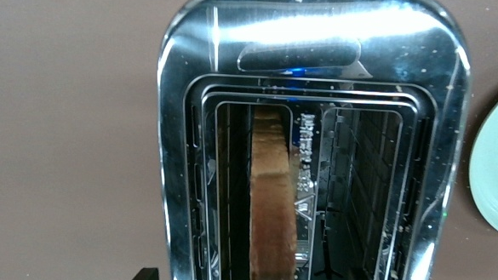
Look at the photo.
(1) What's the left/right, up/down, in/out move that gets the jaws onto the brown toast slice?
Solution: right by 0.9 centimetres, up by 3.2 centimetres and back by 3.1 centimetres
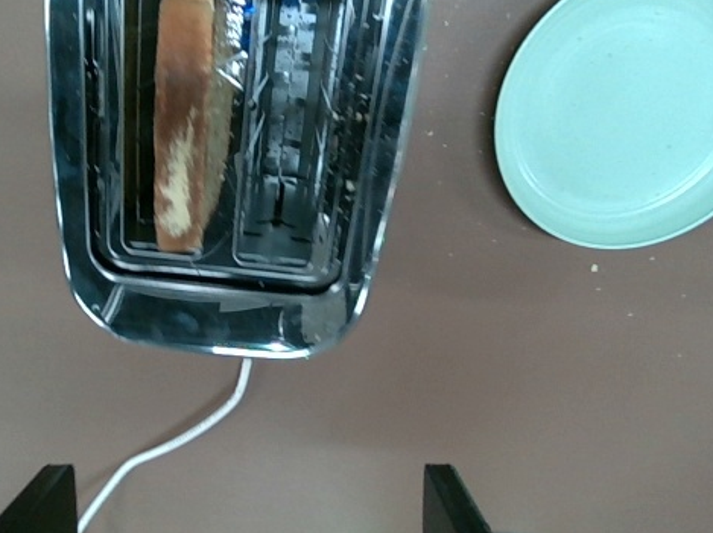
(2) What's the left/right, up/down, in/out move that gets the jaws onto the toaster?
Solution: left by 1.1 centimetres, up by 11.6 centimetres and forward by 9.9 centimetres
